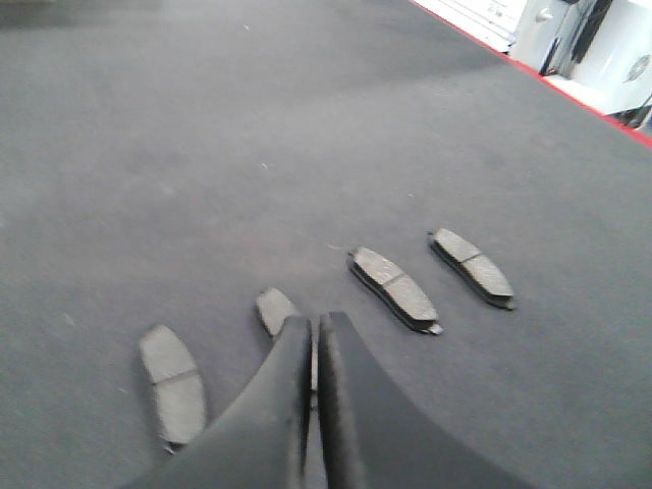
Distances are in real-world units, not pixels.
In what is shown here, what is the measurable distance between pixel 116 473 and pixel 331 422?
308mm

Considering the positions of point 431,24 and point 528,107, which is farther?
point 431,24

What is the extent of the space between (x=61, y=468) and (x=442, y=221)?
1.411 ft

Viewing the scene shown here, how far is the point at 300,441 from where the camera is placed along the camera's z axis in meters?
0.079

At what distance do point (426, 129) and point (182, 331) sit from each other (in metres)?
0.474

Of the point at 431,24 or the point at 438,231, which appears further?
the point at 431,24

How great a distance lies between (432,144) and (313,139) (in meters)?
0.171

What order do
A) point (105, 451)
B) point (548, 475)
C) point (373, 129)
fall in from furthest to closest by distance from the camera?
1. point (373, 129)
2. point (548, 475)
3. point (105, 451)

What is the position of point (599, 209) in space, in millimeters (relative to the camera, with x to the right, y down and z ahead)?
(365, -17, 644)

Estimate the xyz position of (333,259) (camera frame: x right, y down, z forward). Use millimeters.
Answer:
(20, 37, 504)

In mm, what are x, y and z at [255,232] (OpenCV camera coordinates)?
(-60, 10, 515)

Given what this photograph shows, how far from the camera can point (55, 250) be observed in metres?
0.460

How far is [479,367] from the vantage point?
436mm

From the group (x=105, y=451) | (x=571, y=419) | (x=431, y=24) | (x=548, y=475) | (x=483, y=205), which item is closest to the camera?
(x=105, y=451)

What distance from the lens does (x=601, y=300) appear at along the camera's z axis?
52.0 cm

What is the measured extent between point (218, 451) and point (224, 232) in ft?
1.467

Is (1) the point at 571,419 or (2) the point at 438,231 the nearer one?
(1) the point at 571,419

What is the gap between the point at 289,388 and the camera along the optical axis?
0.090 metres

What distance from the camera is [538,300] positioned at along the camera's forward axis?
1.661ft

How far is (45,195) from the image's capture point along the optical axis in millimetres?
512

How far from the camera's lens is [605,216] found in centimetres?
63.4

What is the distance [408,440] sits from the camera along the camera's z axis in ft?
0.233

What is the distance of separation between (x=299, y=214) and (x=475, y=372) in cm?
23.7
